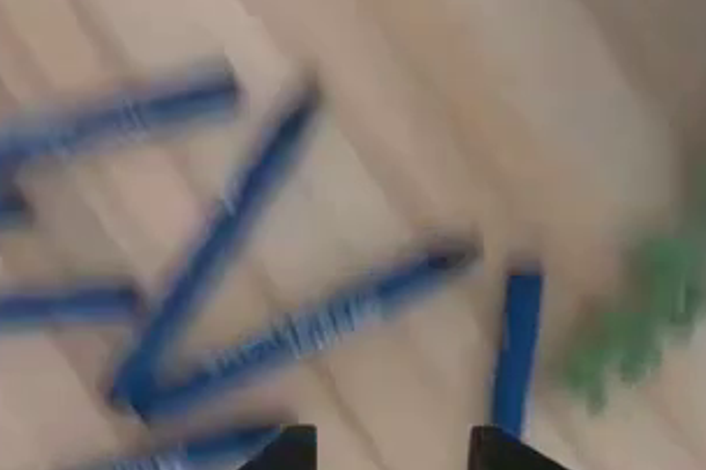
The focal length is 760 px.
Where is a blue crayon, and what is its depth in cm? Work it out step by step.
Position in the image: (378, 295)
Edge pixels: (138, 412), (478, 248)
Span in pixels = √((478 − 138)² + (412 − 248)²) = 377 px
Actual span ≈ 8.7 cm
Depth = focal length × actual span ÷ span in pixels = 760 × 8.7 ÷ 377 = 17.5 cm
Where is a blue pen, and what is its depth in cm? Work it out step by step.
Position in the image: (267, 172)
Edge pixels: (117, 404), (316, 92)
Span in pixels = √((316 − 117)² + (404 − 92)²) = 370 px
Actual span ≈ 8.6 cm
Depth = focal length × actual span ÷ span in pixels = 760 × 8.6 ÷ 370 = 17.7 cm
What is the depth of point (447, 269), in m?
0.168
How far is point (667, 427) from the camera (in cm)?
17.1
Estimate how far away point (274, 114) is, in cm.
16.9
